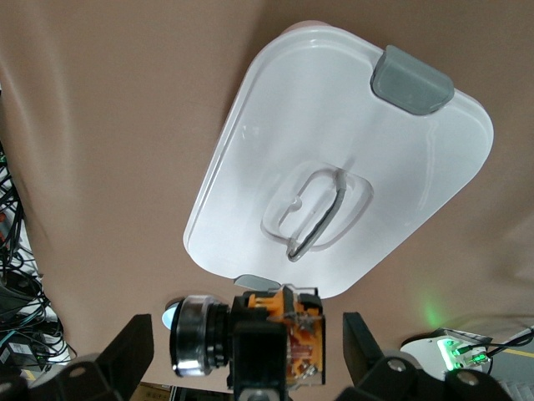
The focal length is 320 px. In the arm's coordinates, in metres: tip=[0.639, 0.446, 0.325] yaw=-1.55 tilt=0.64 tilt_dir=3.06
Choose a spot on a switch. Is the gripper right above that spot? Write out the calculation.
Switch: pixel (275, 335)
Where the gripper would land: (247, 319)
Error right in the picture ≈ 0.015 m
Error up in the picture ≈ 0.001 m
Picture right, in the arm's axes = (cos(yaw), sin(yaw)) = (cos(-1.55), sin(-1.55)) = (0.021, -1.000)
Picture up, in the arm's axes = (-sin(yaw), cos(yaw)) = (1.000, 0.021)
Move = error right × picture right + error up × picture up = 0.015 × (0.021, -1.000) + 0.001 × (1.000, 0.021) = (0.001, -0.015) m
Target = tip + move = (0.639, 0.446) + (0.001, -0.015) = (0.640, 0.431) m
Distance to move = √(0.001² + (-0.015)²) = 0.015 m
Lined up (within 0.02 m)? 0.015 < 0.02, so yes
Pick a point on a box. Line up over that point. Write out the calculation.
Box: pixel (334, 150)
Where the gripper would land: (247, 319)
Error right in the picture ≈ 0.060 m
Error up in the picture ≈ -0.011 m, ignoring height (the point only appears above the landing spot because of the viewpoint)
Picture right, in the arm's axes = (cos(yaw), sin(yaw)) = (cos(-1.55), sin(-1.55)) = (0.021, -1.000)
Picture up, in the arm's axes = (-sin(yaw), cos(yaw)) = (1.000, 0.021)
Move = error right × picture right + error up × picture up = 0.060 × (0.021, -1.000) + (-0.011) × (1.000, 0.021) = (-0.010, -0.060) m
Target = tip + move = (0.639, 0.446) + (-0.010, -0.060) = (0.629, 0.386) m
Distance to move = √((-0.010)² + (-0.060)²) = 0.061 m
Lined up before moving (within 0.02 m)? 0.061 ≥ 0.02, so no
